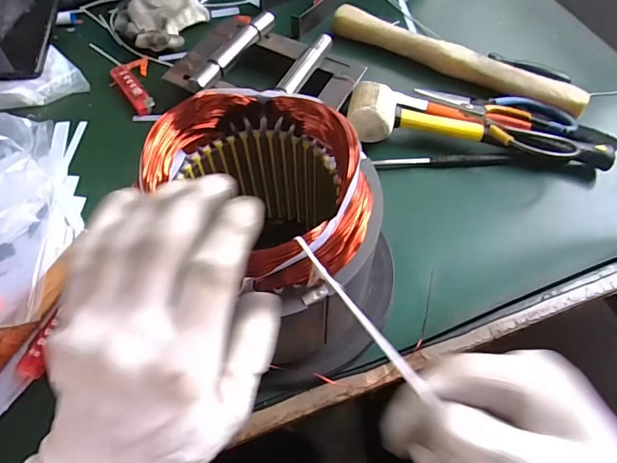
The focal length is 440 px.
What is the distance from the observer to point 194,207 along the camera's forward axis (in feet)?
0.613

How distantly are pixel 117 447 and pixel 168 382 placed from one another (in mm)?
35

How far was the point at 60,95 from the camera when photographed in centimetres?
53.0

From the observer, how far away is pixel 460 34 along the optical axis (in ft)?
2.342

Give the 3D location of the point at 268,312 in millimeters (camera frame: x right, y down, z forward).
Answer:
(-18, 38, 208)

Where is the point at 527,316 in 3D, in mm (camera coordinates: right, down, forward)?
(204, 79, 401)

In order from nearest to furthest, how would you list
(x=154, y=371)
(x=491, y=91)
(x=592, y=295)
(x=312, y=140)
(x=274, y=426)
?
(x=154, y=371) < (x=312, y=140) < (x=274, y=426) < (x=592, y=295) < (x=491, y=91)

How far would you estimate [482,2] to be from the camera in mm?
675

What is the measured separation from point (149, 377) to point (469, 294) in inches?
12.32

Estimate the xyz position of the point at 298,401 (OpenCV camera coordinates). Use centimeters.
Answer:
(-0.8, 13.8, 36.0)

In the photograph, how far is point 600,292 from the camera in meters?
0.414

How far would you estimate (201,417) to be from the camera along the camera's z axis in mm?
183

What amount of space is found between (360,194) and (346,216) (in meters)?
0.018

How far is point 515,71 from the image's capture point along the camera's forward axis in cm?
51.2

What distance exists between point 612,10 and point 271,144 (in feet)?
3.786

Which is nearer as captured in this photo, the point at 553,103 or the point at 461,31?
the point at 553,103

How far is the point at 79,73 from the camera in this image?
0.540m

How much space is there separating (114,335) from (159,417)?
0.036 meters

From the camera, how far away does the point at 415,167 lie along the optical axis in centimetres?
47.8

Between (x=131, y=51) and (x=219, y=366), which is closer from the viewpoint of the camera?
(x=219, y=366)

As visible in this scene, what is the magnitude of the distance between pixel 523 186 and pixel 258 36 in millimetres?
354

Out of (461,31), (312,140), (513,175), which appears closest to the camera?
(312,140)

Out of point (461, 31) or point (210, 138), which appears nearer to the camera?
point (210, 138)
